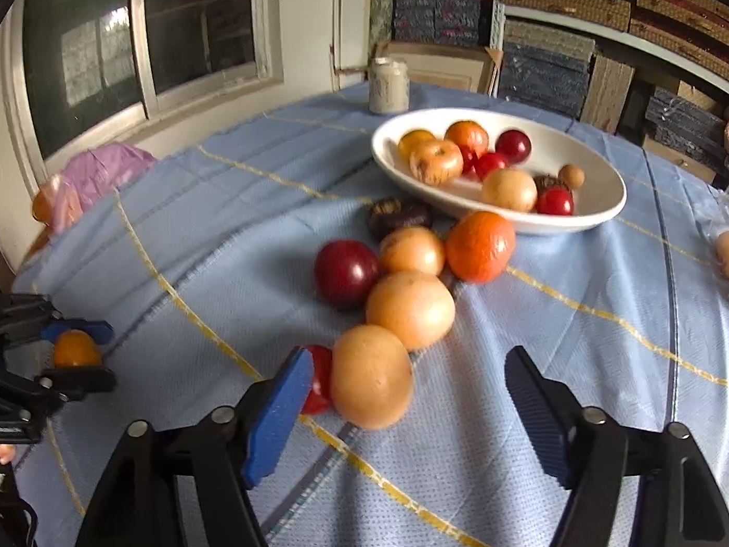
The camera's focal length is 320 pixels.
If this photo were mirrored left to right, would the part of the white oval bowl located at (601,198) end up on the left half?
yes
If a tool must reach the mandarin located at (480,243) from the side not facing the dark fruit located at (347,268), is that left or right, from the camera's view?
right
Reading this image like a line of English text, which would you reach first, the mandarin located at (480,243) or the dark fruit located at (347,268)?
the dark fruit
